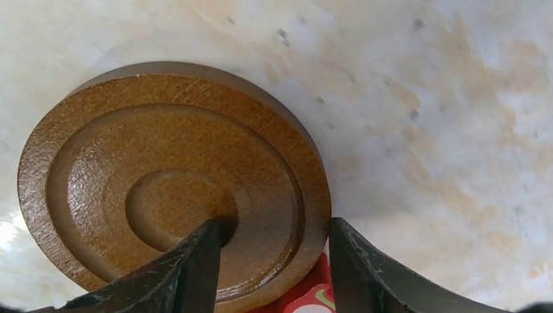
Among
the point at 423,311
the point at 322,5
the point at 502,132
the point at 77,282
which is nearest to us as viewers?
the point at 423,311

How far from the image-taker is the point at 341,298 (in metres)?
0.116

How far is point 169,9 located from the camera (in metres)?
0.116

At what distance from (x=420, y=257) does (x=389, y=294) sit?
99mm

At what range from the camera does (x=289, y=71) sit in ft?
0.410

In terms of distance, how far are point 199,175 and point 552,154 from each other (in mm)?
130

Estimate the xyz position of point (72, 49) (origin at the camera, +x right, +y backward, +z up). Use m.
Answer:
(-0.063, -0.121, 0.033)

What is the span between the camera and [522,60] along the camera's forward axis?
4.84 inches

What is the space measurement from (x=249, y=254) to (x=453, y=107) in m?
0.093

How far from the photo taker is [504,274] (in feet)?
0.560

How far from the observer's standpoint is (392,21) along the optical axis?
117mm

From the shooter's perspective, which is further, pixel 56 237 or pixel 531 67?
pixel 56 237

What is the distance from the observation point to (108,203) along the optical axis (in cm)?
14.5

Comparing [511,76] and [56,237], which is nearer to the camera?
[511,76]

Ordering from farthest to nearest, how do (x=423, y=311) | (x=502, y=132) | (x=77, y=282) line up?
(x=77, y=282)
(x=502, y=132)
(x=423, y=311)

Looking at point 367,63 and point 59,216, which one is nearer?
point 367,63

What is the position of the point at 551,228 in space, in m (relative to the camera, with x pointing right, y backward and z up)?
(0.115, -0.157, -0.030)

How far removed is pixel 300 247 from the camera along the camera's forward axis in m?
0.151

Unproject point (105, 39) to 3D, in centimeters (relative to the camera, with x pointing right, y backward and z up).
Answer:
(-5.2, -12.0, 3.6)

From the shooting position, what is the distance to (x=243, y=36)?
12.0cm

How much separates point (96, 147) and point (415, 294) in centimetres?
11.1

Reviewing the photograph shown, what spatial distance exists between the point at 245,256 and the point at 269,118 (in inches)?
2.36

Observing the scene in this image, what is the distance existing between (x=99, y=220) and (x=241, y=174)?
0.060 meters
